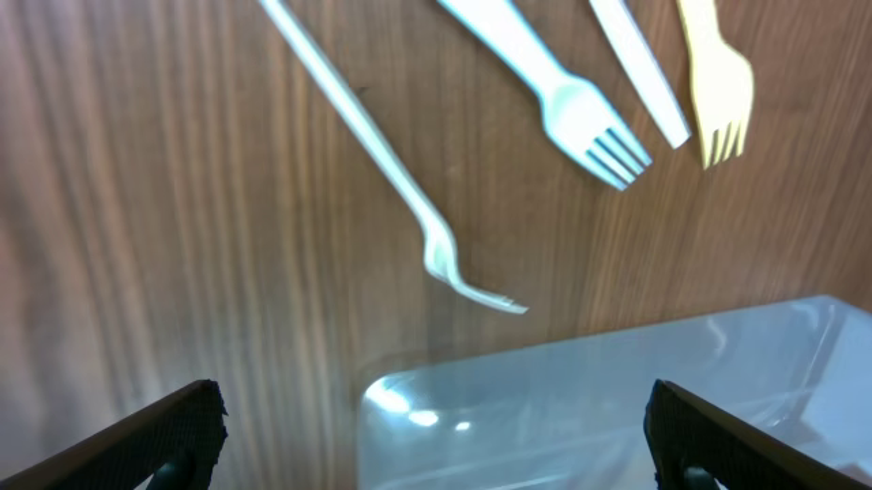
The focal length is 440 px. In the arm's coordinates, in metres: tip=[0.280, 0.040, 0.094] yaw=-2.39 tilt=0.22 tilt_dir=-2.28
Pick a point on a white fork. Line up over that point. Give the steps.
White fork: at (586, 128)
Going straight down, the gripper lands at: (381, 220)
Error right in the image ≈ 0.089 m
Error up in the image ≈ 0.038 m
Image right, in the arm's axes = (cos(yaw), sin(yaw)) = (cos(-2.39), sin(-2.39)) = (-0.731, -0.683)
Image up, in the arm's axes = (-sin(yaw), cos(yaw)) = (0.683, -0.731)
Move = error right × image right + error up × image up = 0.089 × (-0.731, -0.683) + 0.038 × (0.683, -0.731) = (-0.039, -0.089) m
Goal = tip + move = (0.280, 0.040) + (-0.039, -0.089) = (0.241, -0.049) m
Distance to move = √((-0.039)² + (-0.089)²) = 0.097 m
Lined up before the move (within 0.02 m)? 0.097 ≥ 0.02, so no
